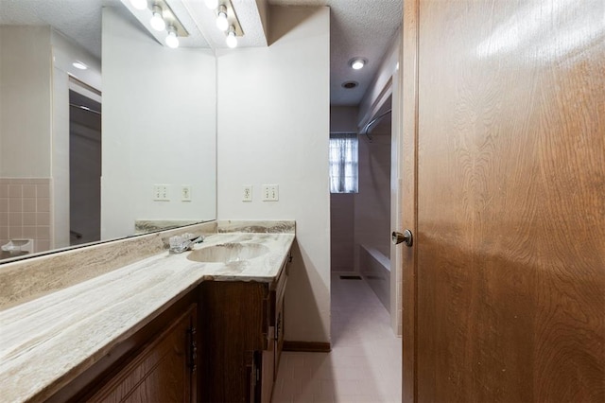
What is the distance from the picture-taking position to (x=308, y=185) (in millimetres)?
1688

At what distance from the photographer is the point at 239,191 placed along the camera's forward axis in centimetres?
171

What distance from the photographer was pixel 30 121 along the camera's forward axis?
2.09 ft

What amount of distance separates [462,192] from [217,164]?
5.05 ft

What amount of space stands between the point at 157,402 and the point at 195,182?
1203 mm

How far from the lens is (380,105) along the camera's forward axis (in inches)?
98.3

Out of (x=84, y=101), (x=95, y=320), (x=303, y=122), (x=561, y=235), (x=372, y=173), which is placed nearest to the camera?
(x=561, y=235)

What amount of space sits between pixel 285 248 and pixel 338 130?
8.69 ft

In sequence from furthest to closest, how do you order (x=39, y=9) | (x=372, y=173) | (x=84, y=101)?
(x=372, y=173) > (x=84, y=101) > (x=39, y=9)

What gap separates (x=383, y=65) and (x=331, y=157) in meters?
1.44

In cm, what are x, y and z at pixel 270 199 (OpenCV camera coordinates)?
(-24, -2, 170)

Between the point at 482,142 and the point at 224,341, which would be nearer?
the point at 482,142

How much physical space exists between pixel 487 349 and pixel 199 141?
68.2 inches

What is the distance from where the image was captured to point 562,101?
39 cm

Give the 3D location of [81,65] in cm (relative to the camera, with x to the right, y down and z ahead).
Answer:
(-77, -47, 80)

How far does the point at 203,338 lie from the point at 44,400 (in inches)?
19.3

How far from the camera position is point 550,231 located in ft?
1.36

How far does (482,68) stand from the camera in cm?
56

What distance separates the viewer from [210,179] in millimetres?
1654

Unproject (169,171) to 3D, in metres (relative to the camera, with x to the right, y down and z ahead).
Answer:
(-0.80, -0.18, 1.38)

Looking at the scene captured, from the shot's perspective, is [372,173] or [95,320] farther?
[372,173]

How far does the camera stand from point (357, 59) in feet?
7.36

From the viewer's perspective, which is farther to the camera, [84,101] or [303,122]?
[303,122]
